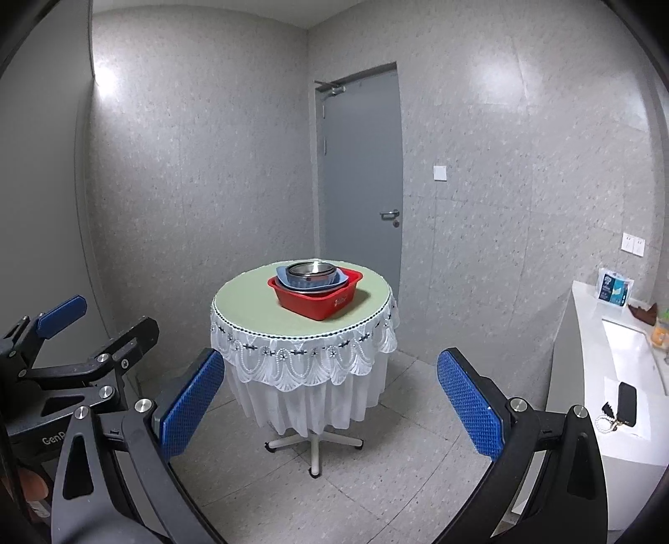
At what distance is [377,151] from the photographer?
73.49 inches

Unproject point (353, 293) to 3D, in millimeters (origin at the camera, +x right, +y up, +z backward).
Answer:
(77, -54, -785)

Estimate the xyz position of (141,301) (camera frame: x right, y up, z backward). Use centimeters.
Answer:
(-132.0, -18.0, -149.5)

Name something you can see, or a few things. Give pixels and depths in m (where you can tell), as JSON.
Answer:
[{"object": "white counter", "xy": [606, 364]}, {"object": "round table", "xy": [242, 297], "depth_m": 0.869}, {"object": "tiled floor", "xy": [376, 481], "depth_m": 1.079}, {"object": "red plastic basin", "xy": [316, 299], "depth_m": 0.671}, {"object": "tissue pack", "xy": [615, 285]}, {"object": "phone", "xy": [627, 399]}]

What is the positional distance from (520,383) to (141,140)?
3.110m

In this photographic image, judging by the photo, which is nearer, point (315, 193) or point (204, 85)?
point (204, 85)

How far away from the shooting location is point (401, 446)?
128.1 centimetres

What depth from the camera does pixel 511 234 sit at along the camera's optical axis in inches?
50.15

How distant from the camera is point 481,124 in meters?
1.196

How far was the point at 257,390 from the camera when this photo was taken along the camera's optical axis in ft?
2.439

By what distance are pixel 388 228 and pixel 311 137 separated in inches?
45.69

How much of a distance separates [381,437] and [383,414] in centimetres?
19.7

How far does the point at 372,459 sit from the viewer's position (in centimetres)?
122.5

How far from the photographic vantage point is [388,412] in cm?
155.7

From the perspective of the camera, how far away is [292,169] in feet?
7.226

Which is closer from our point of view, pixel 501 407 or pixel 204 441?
pixel 501 407

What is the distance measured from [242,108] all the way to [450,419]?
9.066ft
